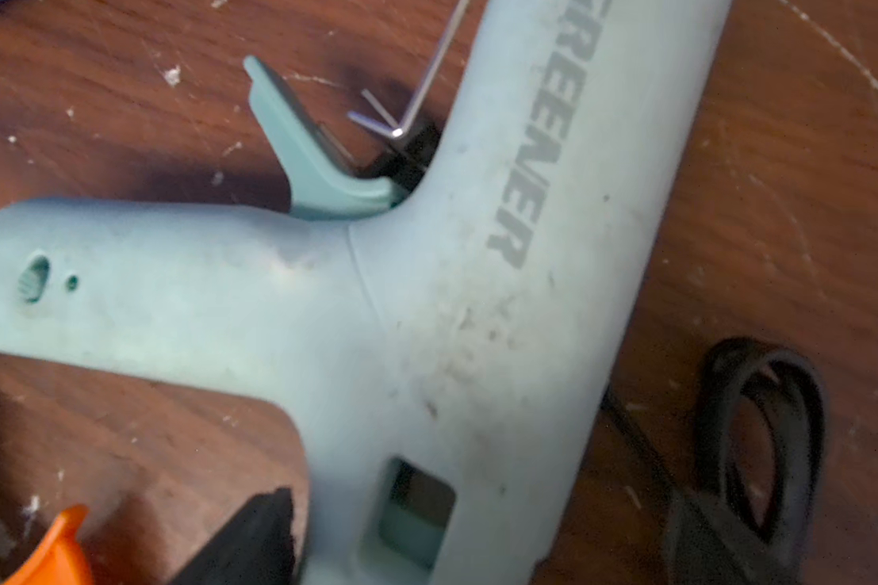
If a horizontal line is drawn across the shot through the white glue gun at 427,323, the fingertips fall below it.
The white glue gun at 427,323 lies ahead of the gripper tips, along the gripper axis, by 0.5 centimetres.
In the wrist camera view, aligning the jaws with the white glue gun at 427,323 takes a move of 1.0 centimetres left and 3.8 centimetres up.
